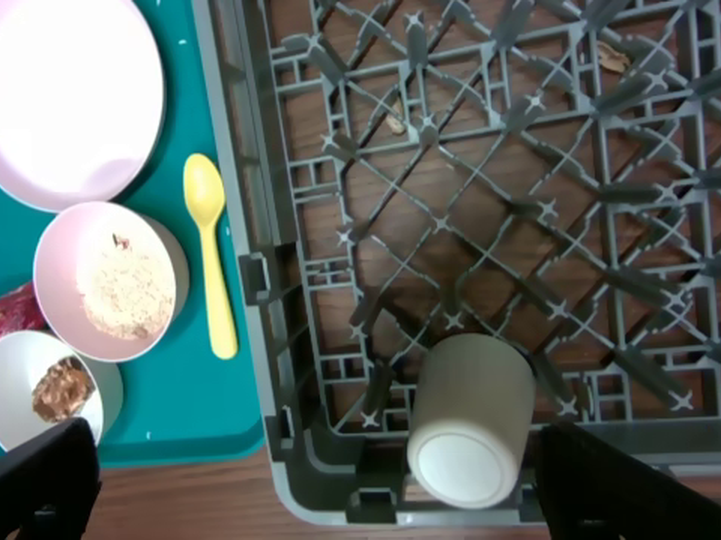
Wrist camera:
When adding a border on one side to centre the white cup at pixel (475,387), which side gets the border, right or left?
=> Right
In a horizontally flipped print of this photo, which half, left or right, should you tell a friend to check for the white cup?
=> Left
